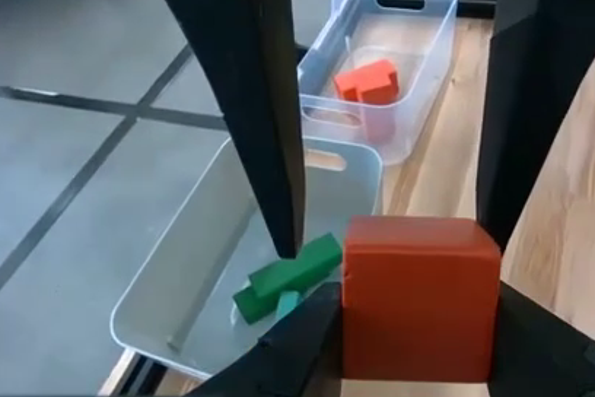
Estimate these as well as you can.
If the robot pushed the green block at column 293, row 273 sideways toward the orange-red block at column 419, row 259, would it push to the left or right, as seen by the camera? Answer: Right
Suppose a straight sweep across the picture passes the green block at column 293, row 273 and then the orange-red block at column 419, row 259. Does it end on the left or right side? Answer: Right
